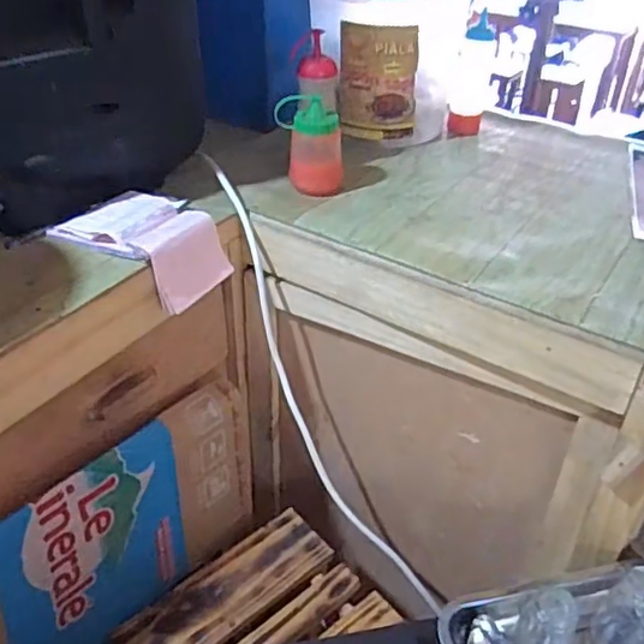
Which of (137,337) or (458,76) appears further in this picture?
(458,76)

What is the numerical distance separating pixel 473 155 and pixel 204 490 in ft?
2.163

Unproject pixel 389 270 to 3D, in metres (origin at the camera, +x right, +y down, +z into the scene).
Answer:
(0.082, -0.061, 0.812)

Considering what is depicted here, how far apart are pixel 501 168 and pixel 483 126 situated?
15.5 centimetres

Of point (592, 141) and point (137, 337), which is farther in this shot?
point (592, 141)

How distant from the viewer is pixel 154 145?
0.877m

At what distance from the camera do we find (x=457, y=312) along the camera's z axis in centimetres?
77.0

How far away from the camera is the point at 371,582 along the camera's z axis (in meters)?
1.147

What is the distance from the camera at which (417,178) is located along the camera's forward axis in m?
0.988

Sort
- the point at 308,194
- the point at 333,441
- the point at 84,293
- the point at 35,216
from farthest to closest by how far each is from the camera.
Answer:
the point at 333,441 → the point at 308,194 → the point at 35,216 → the point at 84,293

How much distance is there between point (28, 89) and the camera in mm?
758

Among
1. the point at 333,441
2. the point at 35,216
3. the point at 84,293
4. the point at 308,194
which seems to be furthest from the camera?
the point at 333,441

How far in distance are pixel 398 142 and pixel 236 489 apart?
59.1 centimetres

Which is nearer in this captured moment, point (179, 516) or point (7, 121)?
point (7, 121)

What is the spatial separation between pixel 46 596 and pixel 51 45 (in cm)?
61.2

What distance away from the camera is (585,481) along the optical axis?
809 mm

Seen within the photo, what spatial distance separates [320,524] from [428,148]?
2.149ft

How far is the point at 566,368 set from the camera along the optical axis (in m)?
0.729

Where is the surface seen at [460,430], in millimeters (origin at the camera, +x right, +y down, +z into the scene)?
(186, 146, 908)

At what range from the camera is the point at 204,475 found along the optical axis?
0.941m

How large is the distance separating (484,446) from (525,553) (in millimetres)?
182

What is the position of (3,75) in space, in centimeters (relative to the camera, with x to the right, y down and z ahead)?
(-34.8, -26.9, 73.7)

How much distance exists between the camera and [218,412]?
93.4 centimetres
